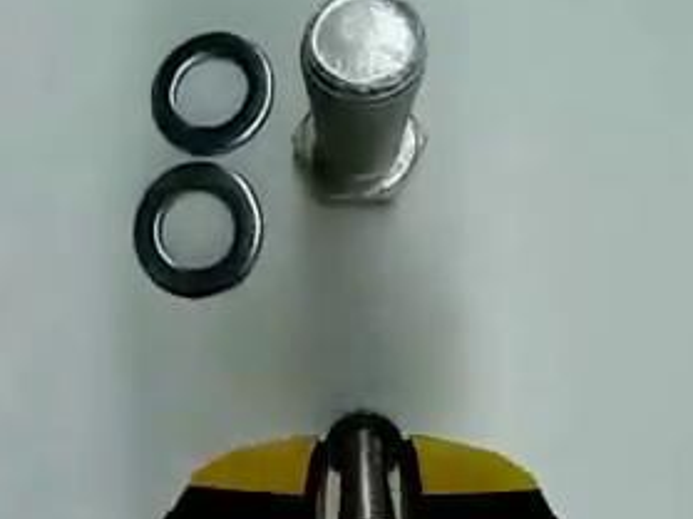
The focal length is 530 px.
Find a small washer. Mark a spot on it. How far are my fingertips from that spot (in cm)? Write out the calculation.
Where the fingertips would meet: at (384, 426), depth ≈ 12.8 cm
Small washer: at (219, 45), depth ≈ 14.4 cm
Forward = object depth − fingertip depth = 14.4 − 12.8 = 1.6 cm
Right of the fingertips ≈ -4.6 cm
Down from the fingertips ≈ -10.4 cm
Straight-line distance = √(forward² + right² + down²) = √(1.6² + (-4.6)² + (-10.4)²) = 11.5 cm
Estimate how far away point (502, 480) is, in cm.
8.3
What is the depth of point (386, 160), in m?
0.114
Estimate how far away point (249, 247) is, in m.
0.136
